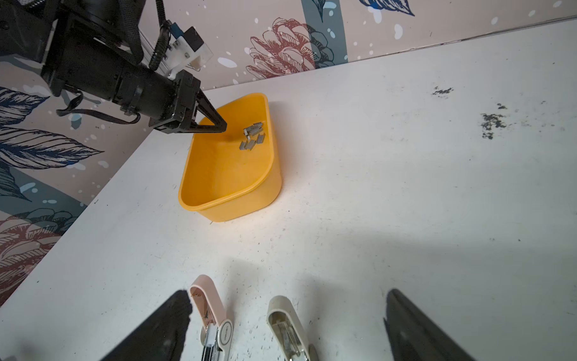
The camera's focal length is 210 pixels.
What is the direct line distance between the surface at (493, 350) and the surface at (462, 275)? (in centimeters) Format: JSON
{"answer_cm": 5.5}

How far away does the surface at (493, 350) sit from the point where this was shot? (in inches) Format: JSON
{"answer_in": 7.0}

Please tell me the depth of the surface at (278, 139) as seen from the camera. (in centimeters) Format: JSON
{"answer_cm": 43.1}

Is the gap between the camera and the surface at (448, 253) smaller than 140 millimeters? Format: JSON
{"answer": false}

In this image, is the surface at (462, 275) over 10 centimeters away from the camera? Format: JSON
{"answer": true}

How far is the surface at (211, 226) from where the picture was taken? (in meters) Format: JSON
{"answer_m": 0.362}

